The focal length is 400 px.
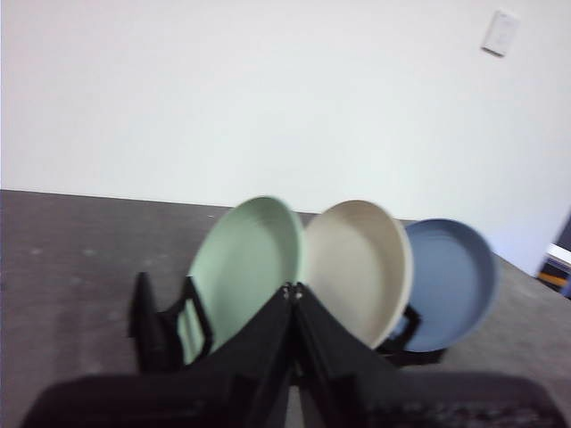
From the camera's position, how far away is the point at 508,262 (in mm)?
1044

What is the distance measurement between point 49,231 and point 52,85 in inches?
9.05

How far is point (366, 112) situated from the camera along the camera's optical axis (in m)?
0.893

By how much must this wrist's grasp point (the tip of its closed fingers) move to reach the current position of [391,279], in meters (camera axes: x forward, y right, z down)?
(0.318, 0.110, 0.046)

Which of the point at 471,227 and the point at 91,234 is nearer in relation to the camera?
the point at 471,227

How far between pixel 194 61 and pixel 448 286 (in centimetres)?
54.9

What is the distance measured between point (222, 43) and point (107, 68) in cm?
19.5

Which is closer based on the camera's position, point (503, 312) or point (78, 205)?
point (78, 205)

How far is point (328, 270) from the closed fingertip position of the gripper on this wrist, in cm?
41.2

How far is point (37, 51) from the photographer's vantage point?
60.5cm

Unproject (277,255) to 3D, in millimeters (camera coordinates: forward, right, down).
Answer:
(428, -15, 44)

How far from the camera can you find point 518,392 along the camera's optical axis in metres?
0.054

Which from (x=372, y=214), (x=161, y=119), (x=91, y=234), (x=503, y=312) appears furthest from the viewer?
(x=503, y=312)

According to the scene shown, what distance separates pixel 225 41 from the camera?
711 mm

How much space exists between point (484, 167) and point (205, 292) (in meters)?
0.922

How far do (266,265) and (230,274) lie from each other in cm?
6.0

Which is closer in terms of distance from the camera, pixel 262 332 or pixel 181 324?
pixel 262 332

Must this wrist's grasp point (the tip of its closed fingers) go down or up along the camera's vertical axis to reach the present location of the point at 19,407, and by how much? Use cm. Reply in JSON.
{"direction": "down", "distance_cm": 13.7}

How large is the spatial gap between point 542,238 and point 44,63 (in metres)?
1.516

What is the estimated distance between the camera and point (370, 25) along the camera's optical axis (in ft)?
2.645

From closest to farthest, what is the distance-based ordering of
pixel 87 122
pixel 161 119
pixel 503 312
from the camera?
1. pixel 87 122
2. pixel 161 119
3. pixel 503 312

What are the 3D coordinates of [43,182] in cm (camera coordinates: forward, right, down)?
(68.5, -41.8, -5.4)

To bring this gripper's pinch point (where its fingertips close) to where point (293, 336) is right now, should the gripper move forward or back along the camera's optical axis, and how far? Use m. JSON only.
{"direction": "back", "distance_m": 0.019}

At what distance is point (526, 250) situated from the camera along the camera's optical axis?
1416 millimetres

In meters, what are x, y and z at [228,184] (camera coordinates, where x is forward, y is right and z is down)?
(0.836, -0.131, -0.063)

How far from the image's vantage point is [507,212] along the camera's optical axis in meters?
1.263

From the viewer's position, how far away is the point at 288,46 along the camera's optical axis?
76.0cm
